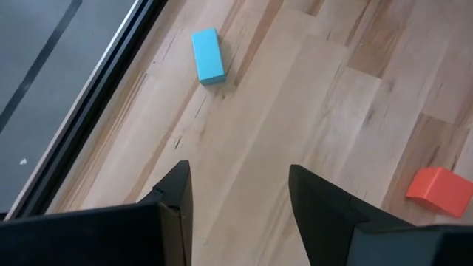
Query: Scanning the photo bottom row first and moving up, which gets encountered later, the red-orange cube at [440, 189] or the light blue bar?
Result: The light blue bar.
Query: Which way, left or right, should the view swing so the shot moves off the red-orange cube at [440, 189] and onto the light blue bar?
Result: Left.
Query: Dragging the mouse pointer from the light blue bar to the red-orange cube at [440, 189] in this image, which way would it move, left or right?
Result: Right.
